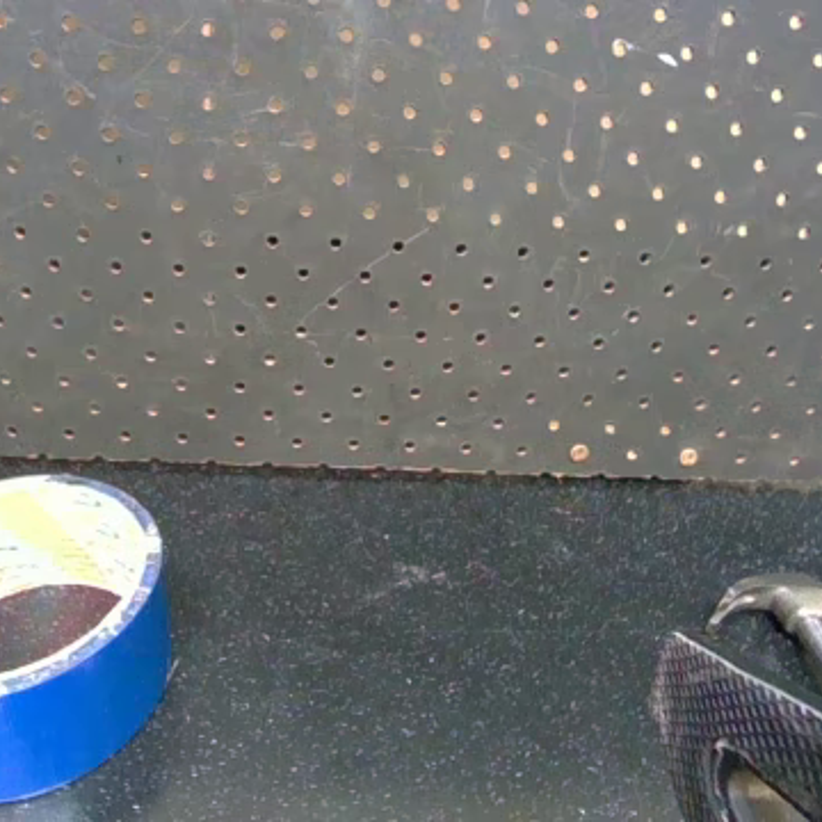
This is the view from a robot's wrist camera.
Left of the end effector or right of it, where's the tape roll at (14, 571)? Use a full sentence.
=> Measured against the claw, the tape roll at (14, 571) lies left.
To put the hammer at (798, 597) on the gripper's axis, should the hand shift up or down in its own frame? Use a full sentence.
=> For pointing at the hammer at (798, 597), the required vertical shift in the gripper's own frame is down.
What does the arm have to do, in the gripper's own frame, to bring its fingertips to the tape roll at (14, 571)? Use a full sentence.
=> Measured from the fingertips in the gripper's frame, the tape roll at (14, 571) lies 111 mm to the left, 103 mm down and 136 mm forward.
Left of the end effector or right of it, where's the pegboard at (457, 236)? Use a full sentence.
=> Measured against the claw, the pegboard at (457, 236) lies right.
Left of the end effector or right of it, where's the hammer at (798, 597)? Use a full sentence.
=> Measured against the claw, the hammer at (798, 597) lies right.
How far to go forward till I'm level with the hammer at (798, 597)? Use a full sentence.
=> To be level with the hammer at (798, 597), the gripper must still advance 139 mm.
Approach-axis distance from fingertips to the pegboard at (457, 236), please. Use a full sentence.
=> The axial distance from the jaws to the pegboard at (457, 236) is 228 mm.
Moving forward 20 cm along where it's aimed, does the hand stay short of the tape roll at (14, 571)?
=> no
